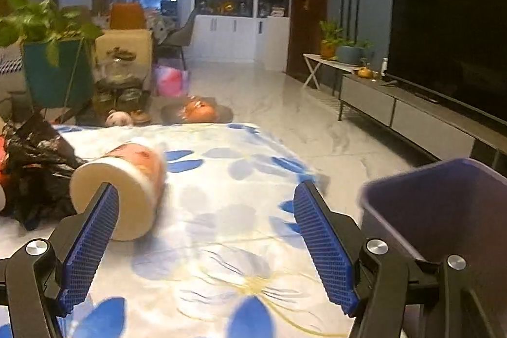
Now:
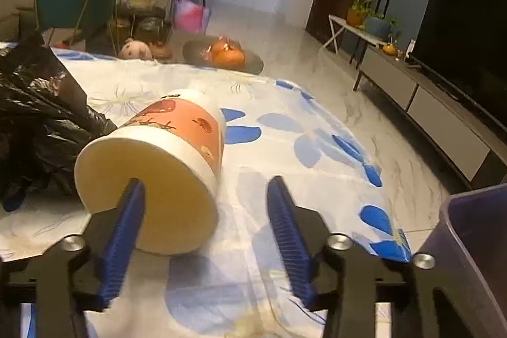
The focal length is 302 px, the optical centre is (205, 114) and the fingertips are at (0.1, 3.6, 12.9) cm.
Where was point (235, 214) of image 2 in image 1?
[176, 212]
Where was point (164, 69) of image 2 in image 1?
[138, 131]
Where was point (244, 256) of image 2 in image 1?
[181, 234]
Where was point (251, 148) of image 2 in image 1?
[194, 172]
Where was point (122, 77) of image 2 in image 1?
[105, 141]
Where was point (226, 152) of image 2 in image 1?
[173, 177]
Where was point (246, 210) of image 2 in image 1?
[185, 209]
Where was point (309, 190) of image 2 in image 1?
[238, 194]
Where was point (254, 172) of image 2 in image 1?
[194, 187]
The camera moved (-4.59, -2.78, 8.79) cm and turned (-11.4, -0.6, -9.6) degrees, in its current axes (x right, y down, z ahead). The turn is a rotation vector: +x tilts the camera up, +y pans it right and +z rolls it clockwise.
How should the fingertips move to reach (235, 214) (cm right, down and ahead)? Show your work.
Same point in image 1: (176, 212)
Lens distortion: small
With the camera's turn undone = (176, 212) rotated by (11.4, 0.6, 9.6) degrees = (170, 143)
Shift in y = 143 − 214 = -71 px
Pixels from centre = 143 − 114 = 29 px
Depth = (focal length × move down − pixels from centre × move ahead) ÷ shift = (302 × (-2.78) − 29 × 8.79) ÷ (-71) = (-839.56 − 254.91) ÷ (-71) = -1094.47 ÷ (-71) = 15.4 cm
Right of the camera ≈ 1.6 cm
Down from the camera ≈ 5.4 cm
Offset = (right, down, depth) − fingertips = (1.6, 5.4, 15.4) − (0.1, 3.6, 12.9) = (1.5, 1.8, 2.5) cm
Would the fingertips close on that exact spot? no
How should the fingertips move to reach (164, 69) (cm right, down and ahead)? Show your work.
Same point in image 1: (138, 131)
Lens distortion: too large to triangulate
Depth ≈ 37.1 cm
Right of the camera = (x − centre x) × depth ÷ focal length = (164 − 205) × 37.1 ÷ 302 = -5.0 cm
Down from the camera = (y − centre y) × depth ÷ focal length = (69 − 114) × 37.1 ÷ 302 = -5.5 cm
Offset = (right, down, depth) − fingertips = (-5.0, -5.5, 37.1) − (0.1, 3.6, 12.9) = (-5.1, -9.1, 24.2) cm
Would the fingertips close on that exact spot? no
